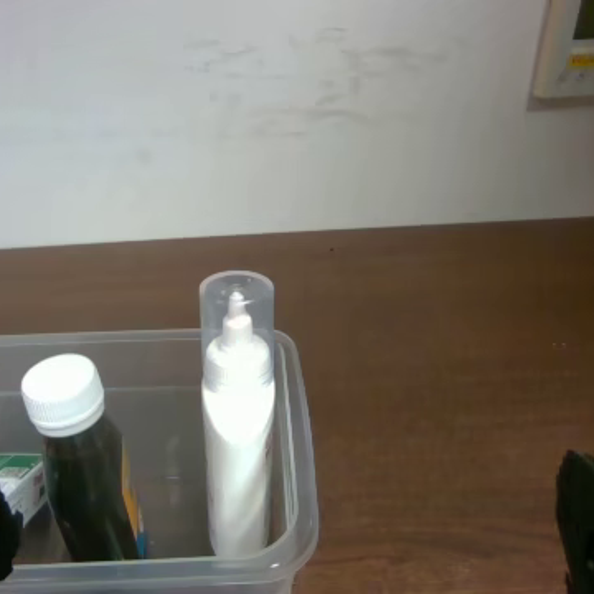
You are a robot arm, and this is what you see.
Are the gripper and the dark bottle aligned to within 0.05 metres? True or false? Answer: false
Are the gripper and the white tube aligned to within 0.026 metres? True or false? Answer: false
